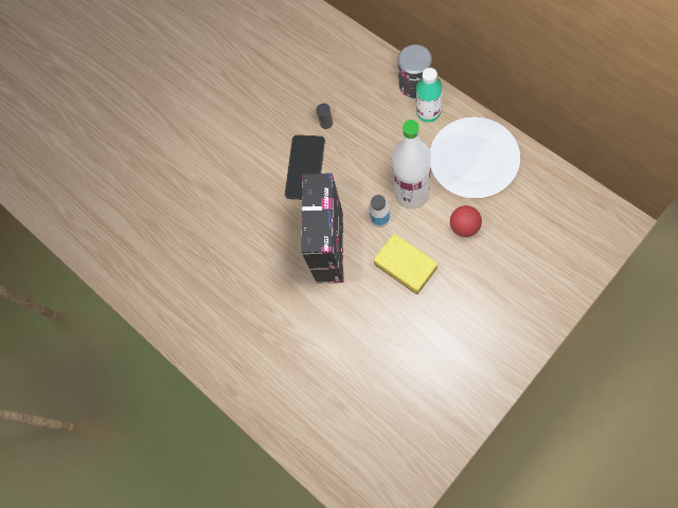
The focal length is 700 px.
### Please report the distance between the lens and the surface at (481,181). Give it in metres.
About 1.53 m.

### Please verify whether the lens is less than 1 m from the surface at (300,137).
No.

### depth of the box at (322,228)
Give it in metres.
About 1.31 m.

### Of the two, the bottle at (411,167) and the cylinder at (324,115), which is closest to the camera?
The bottle.

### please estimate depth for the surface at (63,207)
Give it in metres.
About 1.63 m.

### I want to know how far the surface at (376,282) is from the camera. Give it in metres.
About 1.49 m.

